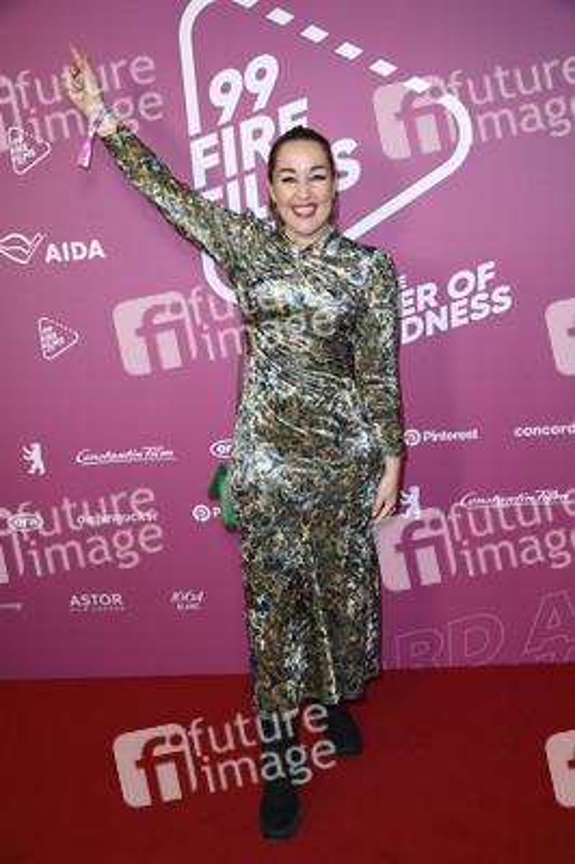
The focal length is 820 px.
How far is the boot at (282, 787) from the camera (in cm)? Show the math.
Edges: (280, 719), (280, 842)
Actual size ≈ 30.8 cm
Size in pixels = 842 - 719 = 123 px
Distance = focal length · actual size / size in pixels = 820 · 30.8 / 123 = 205.3 cm
